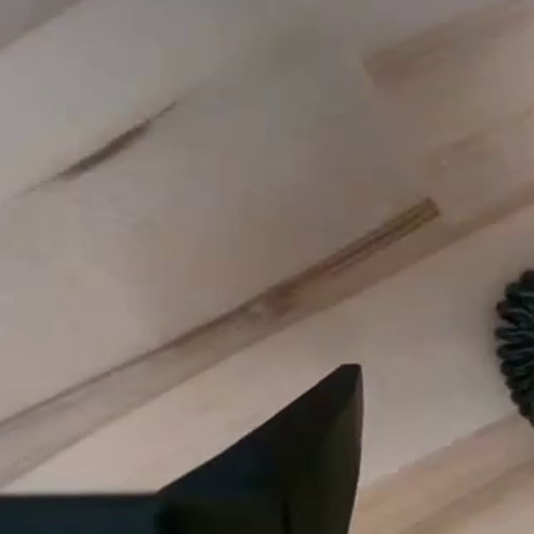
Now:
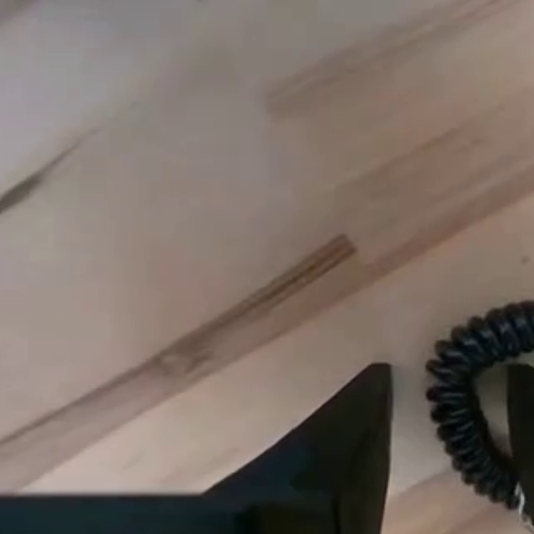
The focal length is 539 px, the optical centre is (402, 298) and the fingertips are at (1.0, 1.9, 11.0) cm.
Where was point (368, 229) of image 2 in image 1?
[453, 194]
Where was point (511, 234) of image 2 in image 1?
out of view
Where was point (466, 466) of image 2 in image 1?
[526, 402]
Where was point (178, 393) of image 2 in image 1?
[263, 339]
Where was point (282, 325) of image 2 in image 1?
[368, 278]
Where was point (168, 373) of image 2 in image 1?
[254, 321]
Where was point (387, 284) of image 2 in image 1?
[465, 245]
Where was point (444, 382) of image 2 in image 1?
[511, 322]
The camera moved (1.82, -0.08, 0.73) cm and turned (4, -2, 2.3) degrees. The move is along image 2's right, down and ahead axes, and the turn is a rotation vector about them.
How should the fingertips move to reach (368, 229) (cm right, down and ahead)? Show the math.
Match in image 1: (453, 194)
Lens distortion: small
Corrected for the turn = (453, 194) rotated by (-4, 2, -2.3) degrees = (468, 230)
Shift in x = 468 − 368 = 100 px
Pixels from centre = 468 − 402 = 66 px
Depth = (focal length × move right − pixels from centre × move ahead) / shift = (539 × 1.82 − 66 × 0.73) / 100 = (980.98 − 48.18) / 100 = 932.8 / 100 = 9.3 cm
Right of the camera = (x − centre x) × depth / focal length = (368 − 402) × 9.3 / 539 = -0.6 cm
Down from the camera = (y − centre y) × depth / focal length = (229 − 298) × 9.3 / 539 = -1.2 cm
Offset = (right, down, depth) − fingertips = (-0.6, -1.2, 9.3) − (1.0, 1.9, 11.0) = (-1.6, -3.1, -1.7) cm
Between the fingers? no
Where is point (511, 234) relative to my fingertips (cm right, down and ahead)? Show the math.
Match in image 1: out of view, so can't triangulate
Depth ≈ 9.6 cm
Right of the camera = (x − centre x) × depth / focal length = (511 − 402) × 9.6 / 539 = 1.9 cm
Down from the camera = (y − centre y) × depth / focal length = (234 − 298) × 9.6 / 539 = -1.1 cm
Offset = (right, down, depth) − fingertips = (1.9, -1.1, 9.6) − (1.0, 1.9, 11.0) = (0.9, -3.0, -1.4) cm
Between the fingers? no
